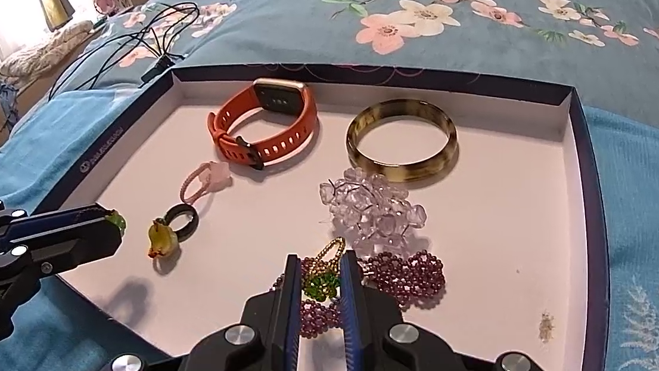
<question>If the robot picked up the yellow charm, would it need to carry it left or right to reach the orange watch?</question>
<answer>Right</answer>
<question>In this photo, which way must the yellow charm travel vertically to reach the orange watch: up or down?</question>
<answer>Up</answer>
<question>Compared with 0.1 meters, is the orange watch wider? Answer yes or no.</question>
<answer>No</answer>
